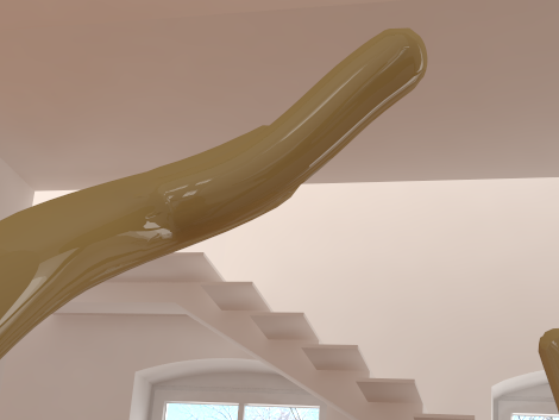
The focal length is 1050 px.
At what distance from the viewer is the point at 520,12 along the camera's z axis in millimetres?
4214

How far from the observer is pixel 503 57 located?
14.8ft

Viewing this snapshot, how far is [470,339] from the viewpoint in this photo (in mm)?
6524

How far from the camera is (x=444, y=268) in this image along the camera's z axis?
266 inches

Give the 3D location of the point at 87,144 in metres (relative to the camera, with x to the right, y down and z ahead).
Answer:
(-1.02, -0.35, 5.57)

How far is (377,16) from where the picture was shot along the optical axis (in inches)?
169

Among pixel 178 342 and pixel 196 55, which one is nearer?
pixel 196 55

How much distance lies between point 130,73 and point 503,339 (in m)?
2.98

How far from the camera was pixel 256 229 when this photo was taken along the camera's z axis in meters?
7.15

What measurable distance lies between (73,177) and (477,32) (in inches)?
103

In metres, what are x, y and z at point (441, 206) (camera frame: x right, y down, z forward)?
(1.05, -0.02, 6.92)

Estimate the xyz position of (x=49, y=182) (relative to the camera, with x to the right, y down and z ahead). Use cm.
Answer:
(-133, -16, 607)

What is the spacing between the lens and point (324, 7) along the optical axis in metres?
4.27

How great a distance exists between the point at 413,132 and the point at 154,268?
1.83 meters

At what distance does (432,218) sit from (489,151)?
162 cm

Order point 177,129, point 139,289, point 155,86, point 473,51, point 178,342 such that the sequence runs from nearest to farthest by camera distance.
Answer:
point 473,51, point 155,86, point 177,129, point 139,289, point 178,342

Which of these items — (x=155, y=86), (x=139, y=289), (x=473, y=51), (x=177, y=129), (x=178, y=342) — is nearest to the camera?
(x=473, y=51)

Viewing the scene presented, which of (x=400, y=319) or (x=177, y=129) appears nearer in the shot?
(x=177, y=129)

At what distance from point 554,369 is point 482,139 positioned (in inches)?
198

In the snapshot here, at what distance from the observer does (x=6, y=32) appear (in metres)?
4.60

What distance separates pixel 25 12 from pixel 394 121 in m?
2.02

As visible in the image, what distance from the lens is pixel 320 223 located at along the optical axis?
7056mm

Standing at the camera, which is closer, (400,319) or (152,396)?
(400,319)
